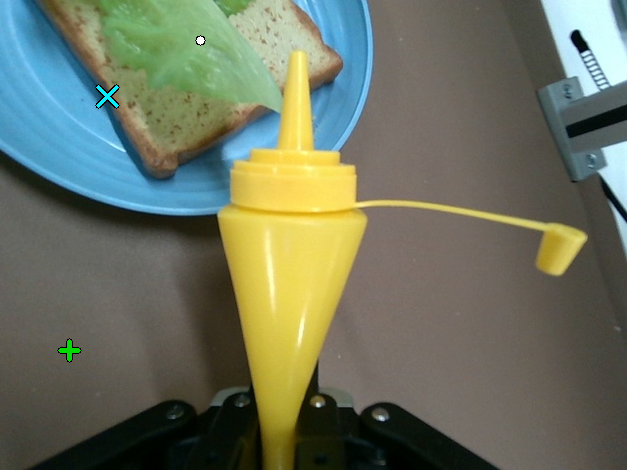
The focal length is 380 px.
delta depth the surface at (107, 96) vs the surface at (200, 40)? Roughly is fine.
4 centimetres

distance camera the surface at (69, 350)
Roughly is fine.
16 centimetres

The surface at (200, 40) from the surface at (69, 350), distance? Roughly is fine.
14 centimetres

